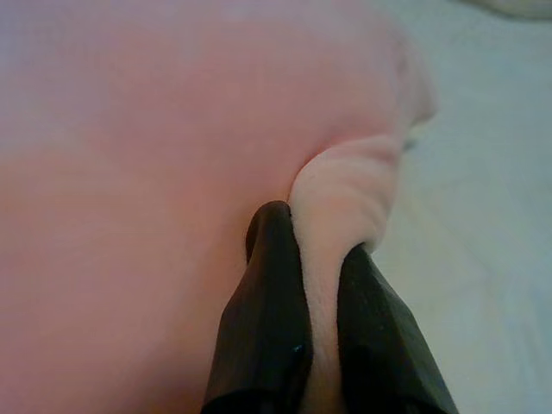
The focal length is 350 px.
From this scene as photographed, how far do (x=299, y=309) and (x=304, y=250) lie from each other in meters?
0.014

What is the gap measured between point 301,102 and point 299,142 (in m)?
0.016

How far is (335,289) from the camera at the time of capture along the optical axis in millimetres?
66

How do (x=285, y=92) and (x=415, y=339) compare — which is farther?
(x=285, y=92)

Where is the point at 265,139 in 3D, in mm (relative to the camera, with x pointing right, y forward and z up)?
(-3, 108, 20)

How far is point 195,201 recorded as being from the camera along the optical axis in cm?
10.0

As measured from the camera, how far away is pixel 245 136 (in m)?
0.108

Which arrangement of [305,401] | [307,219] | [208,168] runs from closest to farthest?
[305,401] < [307,219] < [208,168]

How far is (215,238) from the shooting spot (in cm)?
9.5

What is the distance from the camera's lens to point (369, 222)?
3.32 inches

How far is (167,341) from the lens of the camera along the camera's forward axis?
81 mm

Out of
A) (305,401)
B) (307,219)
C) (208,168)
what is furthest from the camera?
(208,168)

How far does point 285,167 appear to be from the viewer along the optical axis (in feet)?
0.344

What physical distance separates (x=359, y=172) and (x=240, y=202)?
0.035 metres

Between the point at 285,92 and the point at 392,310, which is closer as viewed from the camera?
the point at 392,310

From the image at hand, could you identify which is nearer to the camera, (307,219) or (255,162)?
(307,219)

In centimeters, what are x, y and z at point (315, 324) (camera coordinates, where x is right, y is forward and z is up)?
(0.7, 6.2, -2.1)

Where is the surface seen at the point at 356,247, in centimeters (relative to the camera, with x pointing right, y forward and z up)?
(1.7, 7.4, -0.9)

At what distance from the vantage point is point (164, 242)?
0.093 metres

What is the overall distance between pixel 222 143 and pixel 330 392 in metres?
0.073

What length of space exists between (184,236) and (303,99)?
5.9 centimetres

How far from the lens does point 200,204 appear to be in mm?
100

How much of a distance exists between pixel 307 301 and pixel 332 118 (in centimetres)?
7.1
